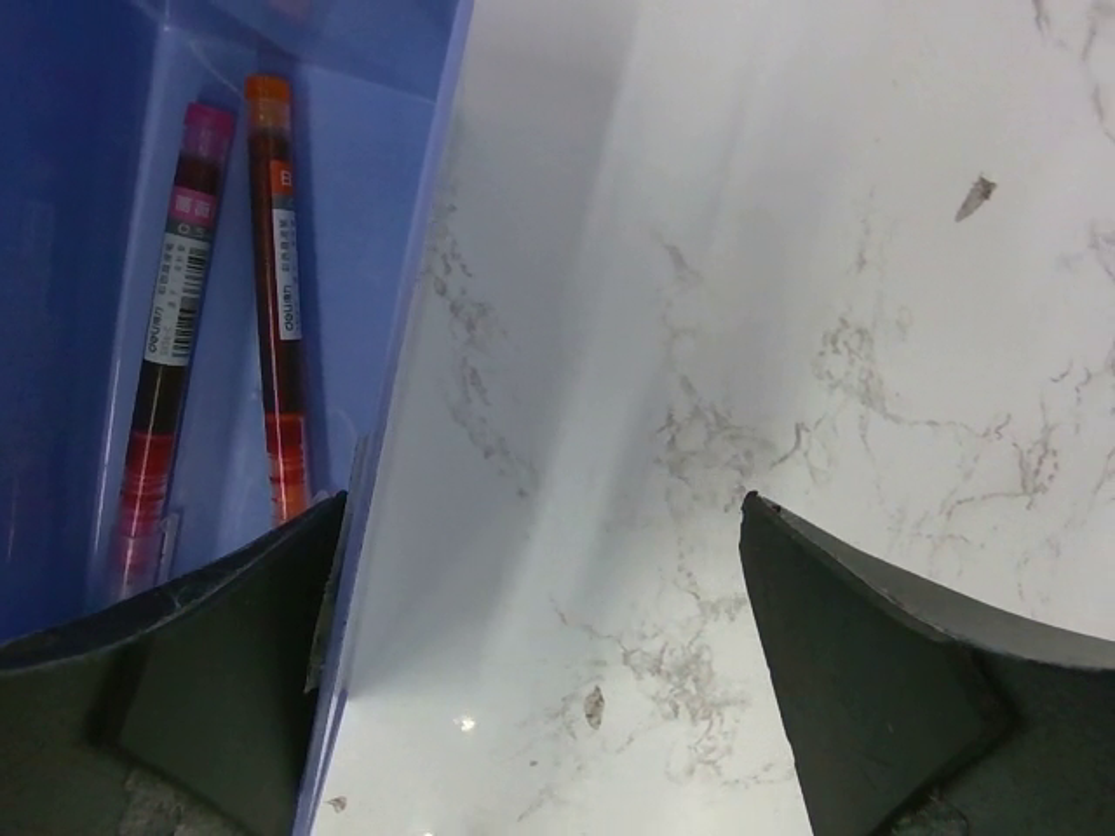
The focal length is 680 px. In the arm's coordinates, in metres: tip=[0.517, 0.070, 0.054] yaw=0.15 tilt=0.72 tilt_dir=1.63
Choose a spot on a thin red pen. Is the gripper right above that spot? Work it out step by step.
Thin red pen: at (192, 216)
Where the gripper would land: (536, 477)
Offset right in the picture ≈ -0.081 m
Offset up in the picture ≈ 0.066 m
Picture right, in the arm's axes = (cos(yaw), sin(yaw)) = (cos(0.15), sin(0.15)) = (0.989, 0.149)
Picture up, in the arm's axes = (-sin(yaw), cos(yaw)) = (-0.149, 0.989)
Move = offset right × picture right + offset up × picture up = -0.081 × (0.989, 0.149) + 0.066 × (-0.149, 0.989) = (-0.090, 0.053) m
Target = tip + move = (0.517, 0.070) + (-0.090, 0.053) = (0.427, 0.123) m
Length of the move = √((-0.090)² + 0.053²) = 0.104 m
Lined up (within 0.02 m)? 0.104 ≥ 0.02, so no
